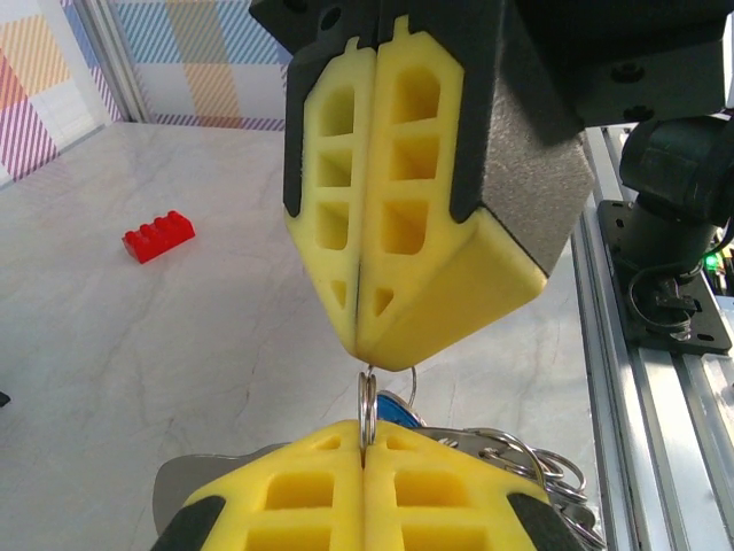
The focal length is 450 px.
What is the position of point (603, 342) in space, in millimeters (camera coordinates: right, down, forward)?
(189, 51, 347)

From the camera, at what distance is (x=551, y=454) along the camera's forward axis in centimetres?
27.3

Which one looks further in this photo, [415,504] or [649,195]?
[649,195]

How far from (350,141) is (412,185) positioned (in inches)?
0.75

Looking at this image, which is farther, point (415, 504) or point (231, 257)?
point (231, 257)

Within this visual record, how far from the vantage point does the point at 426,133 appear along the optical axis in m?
0.079

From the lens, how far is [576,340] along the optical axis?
0.348 meters

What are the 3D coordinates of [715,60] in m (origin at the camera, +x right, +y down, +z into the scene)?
(0.071, -0.043, 0.089)

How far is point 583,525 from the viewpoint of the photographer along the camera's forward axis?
23.8cm

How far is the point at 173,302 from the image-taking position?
408mm

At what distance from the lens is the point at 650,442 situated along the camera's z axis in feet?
0.930

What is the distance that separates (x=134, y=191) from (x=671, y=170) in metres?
0.570

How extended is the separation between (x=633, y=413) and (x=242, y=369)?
0.911ft

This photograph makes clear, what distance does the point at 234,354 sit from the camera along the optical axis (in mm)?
357

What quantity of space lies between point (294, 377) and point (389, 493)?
28.2 cm

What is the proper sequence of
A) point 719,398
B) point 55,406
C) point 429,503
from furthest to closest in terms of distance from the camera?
point 55,406 > point 719,398 > point 429,503

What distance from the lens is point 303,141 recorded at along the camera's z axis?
10.1cm
